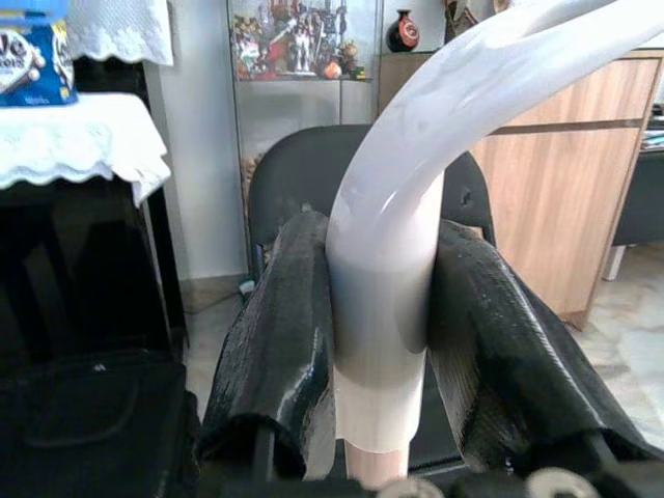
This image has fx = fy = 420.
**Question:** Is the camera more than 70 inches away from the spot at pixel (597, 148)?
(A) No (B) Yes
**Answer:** (A)

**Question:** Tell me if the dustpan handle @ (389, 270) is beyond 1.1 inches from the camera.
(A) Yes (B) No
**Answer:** (A)

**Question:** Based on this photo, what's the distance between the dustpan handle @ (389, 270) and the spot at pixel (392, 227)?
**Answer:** 0.3 inches.

